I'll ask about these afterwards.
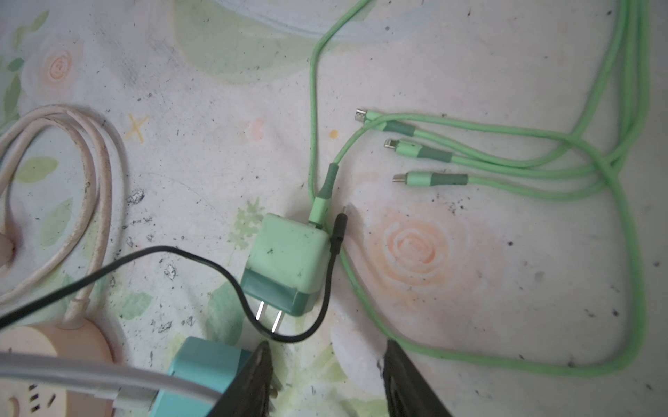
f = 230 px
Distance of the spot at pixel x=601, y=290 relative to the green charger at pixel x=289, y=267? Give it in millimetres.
156
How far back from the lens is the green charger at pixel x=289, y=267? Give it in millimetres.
126
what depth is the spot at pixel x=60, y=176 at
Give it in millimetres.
218
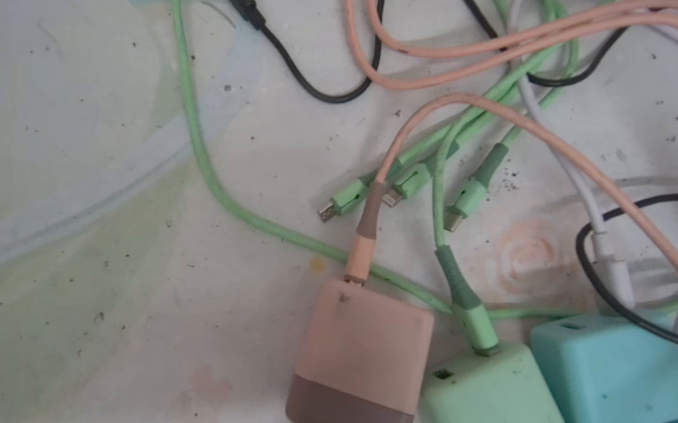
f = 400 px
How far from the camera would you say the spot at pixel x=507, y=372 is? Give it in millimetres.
135
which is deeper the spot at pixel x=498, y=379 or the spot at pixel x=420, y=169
spot at pixel x=420, y=169
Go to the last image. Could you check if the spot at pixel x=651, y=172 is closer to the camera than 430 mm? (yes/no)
Yes.
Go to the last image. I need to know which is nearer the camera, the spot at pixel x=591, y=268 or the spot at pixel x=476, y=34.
spot at pixel x=591, y=268
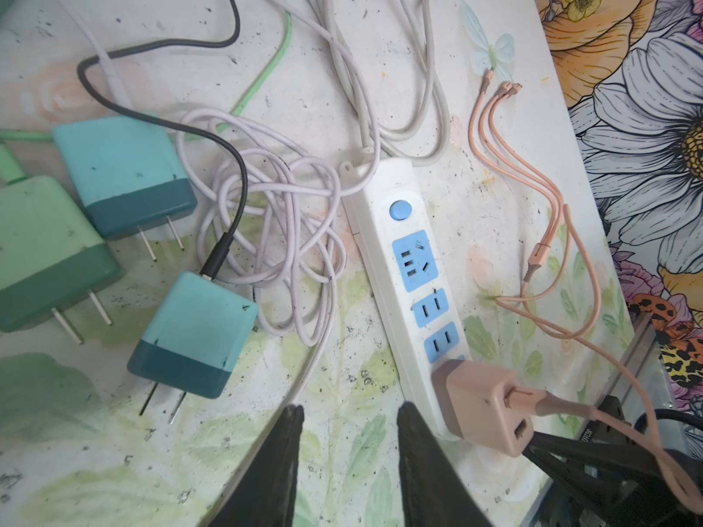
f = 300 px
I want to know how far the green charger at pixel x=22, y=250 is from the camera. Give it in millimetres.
109
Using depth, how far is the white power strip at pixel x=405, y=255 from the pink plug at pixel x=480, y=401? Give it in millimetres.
92
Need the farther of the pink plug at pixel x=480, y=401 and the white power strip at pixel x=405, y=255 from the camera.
white power strip
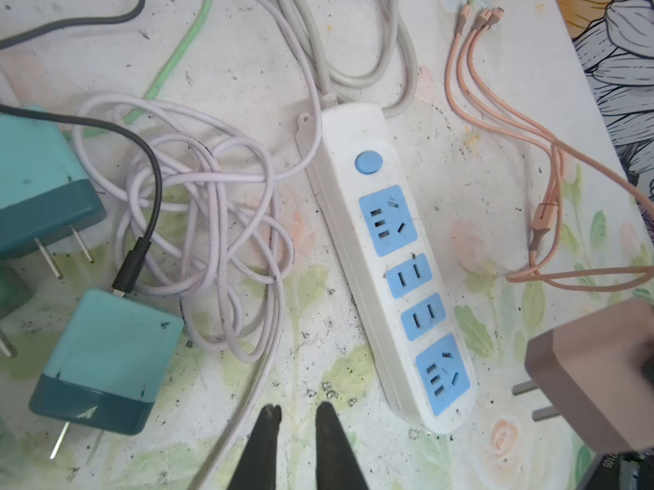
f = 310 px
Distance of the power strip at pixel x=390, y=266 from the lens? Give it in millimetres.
183
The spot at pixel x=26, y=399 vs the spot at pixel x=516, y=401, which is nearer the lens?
spot at pixel x=26, y=399
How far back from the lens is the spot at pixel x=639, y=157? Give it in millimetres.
468
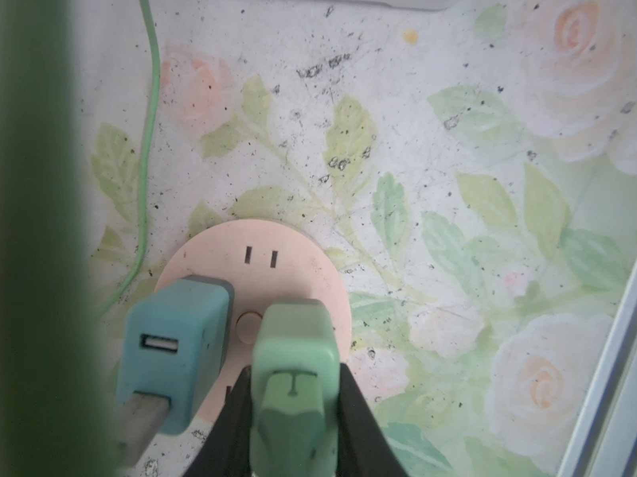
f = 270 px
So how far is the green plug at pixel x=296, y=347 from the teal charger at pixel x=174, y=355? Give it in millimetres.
43
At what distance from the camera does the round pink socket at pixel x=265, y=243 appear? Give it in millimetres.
129
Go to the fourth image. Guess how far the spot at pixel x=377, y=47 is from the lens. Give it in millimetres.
249
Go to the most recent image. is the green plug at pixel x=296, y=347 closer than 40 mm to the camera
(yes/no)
No.
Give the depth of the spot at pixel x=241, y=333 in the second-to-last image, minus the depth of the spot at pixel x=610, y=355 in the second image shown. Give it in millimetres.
28
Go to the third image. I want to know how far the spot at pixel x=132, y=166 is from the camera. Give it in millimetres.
129
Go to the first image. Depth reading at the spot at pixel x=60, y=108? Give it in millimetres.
215
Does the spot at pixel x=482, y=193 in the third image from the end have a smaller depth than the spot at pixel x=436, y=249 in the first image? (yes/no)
No.
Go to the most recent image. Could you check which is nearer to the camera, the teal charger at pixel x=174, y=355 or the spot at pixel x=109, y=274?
teal charger at pixel x=174, y=355
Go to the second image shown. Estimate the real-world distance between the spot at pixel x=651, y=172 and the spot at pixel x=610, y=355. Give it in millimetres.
89
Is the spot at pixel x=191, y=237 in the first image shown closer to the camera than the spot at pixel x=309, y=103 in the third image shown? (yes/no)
Yes.
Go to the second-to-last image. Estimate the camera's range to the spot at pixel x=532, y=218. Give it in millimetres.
311
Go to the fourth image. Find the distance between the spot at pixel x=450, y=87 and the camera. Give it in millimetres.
285
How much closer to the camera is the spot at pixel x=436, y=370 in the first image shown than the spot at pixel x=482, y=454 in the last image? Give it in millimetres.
55
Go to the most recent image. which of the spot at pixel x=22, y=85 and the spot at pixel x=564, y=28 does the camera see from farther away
spot at pixel x=564, y=28
